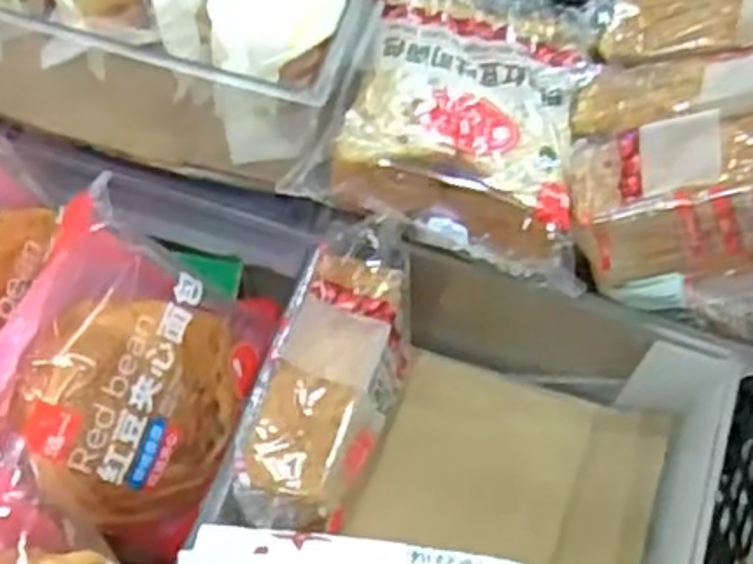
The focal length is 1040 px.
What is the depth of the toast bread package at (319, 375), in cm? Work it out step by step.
Opposite edges: (393, 223), (268, 527)
True size ≈ 13.9 cm
Apparent size = sqrt((393 - 268)^2 + (527 - 223)^2) = 329 px
Distance from the camera = focal length * true size / apparent size = 1040 * 13.9 / 329 = 43.9 cm
